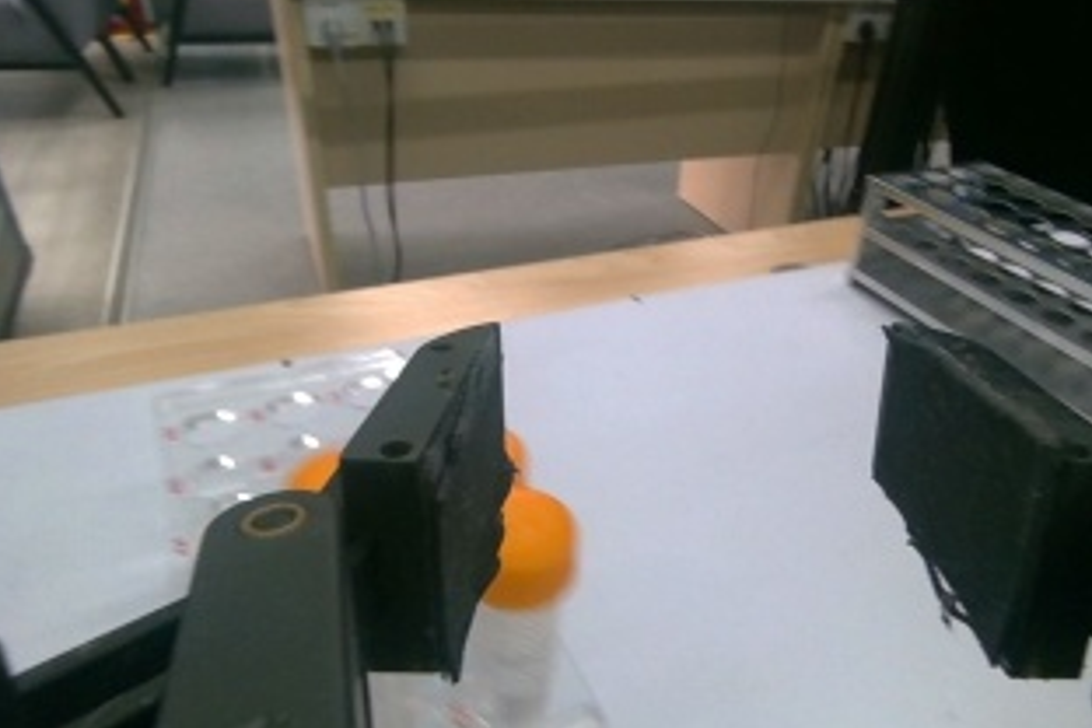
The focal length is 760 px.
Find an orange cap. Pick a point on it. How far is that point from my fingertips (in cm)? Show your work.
Where the fingertips would meet: at (682, 384), depth ≈ 11.2 cm
Orange cap: at (537, 572), depth ≈ 13.0 cm
Forward = object depth - fingertip depth = 13.0 - 11.2 = 1.8 cm
Right of the fingertips ≈ -2.3 cm
Down from the fingertips ≈ 3.3 cm
Straight-line distance = √(forward² + right² + down²) = √(1.8² + (-2.3)² + 3.3²) = 4.4 cm
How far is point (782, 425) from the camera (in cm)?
36.9
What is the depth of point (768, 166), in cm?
188.3
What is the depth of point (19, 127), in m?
2.65
